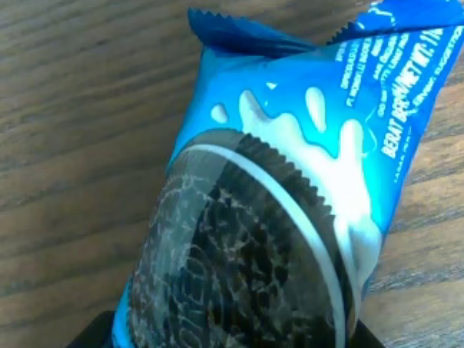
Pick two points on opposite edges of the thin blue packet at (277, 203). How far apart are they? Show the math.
Real span ≈ 3.7 cm
Edges: (168, 177), (385, 230)
Apparent span = √((385 − 168)² + (230 − 177)²) = 223 px
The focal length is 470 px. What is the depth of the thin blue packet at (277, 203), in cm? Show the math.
Depth = focal length × real span ÷ apparent span = 470 × 3.7 ÷ 223 = 7.8 cm
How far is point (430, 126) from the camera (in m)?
0.115
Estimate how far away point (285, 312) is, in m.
0.067
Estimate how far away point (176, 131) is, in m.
0.121
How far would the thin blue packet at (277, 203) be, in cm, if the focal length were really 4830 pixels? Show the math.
Depth = focal length × real span ÷ apparent span = 4830 × 3.7 ÷ 223 = 80.1 cm
